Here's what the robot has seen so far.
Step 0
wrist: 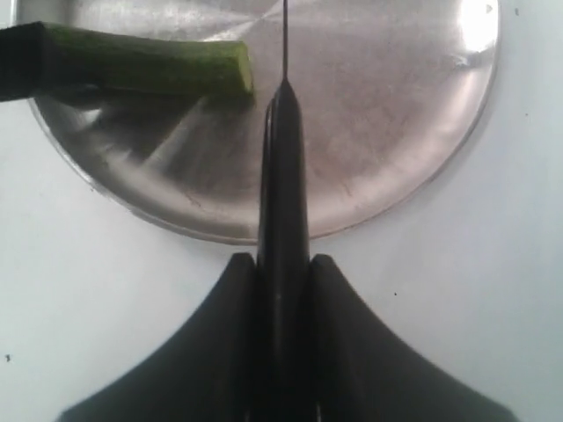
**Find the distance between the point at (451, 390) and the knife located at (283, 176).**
around 70 millimetres

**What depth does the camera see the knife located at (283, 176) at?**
around 121 millimetres

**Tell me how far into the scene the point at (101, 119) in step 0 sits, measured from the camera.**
around 252 millimetres

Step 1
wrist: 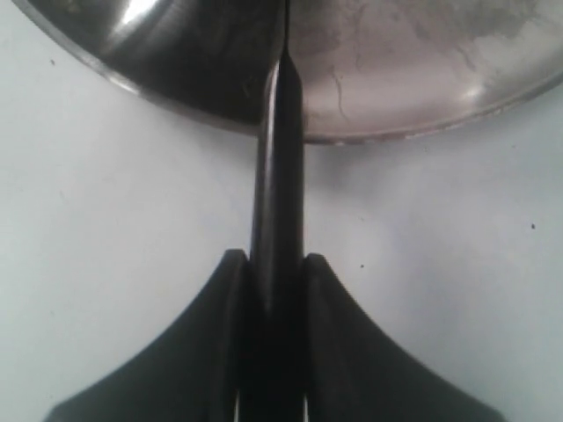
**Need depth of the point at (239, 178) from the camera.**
around 163 millimetres

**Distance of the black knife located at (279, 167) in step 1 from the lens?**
around 112 millimetres

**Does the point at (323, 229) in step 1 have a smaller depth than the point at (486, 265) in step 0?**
yes

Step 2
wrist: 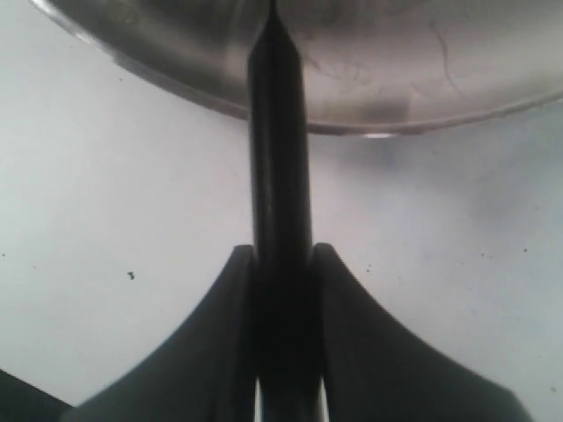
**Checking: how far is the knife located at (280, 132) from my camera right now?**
around 103 millimetres

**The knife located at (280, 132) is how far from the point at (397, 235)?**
around 78 millimetres

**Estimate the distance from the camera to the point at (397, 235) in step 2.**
around 160 millimetres

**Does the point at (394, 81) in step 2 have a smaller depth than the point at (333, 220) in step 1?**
yes

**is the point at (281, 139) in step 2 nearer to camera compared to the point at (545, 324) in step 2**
yes

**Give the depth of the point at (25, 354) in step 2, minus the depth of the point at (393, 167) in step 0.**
-59 millimetres

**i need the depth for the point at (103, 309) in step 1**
around 159 millimetres

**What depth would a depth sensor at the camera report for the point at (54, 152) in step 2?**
around 164 millimetres

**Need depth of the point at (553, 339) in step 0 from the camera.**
around 233 millimetres

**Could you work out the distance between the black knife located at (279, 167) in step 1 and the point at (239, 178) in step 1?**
around 53 millimetres

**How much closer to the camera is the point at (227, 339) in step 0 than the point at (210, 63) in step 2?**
62 millimetres

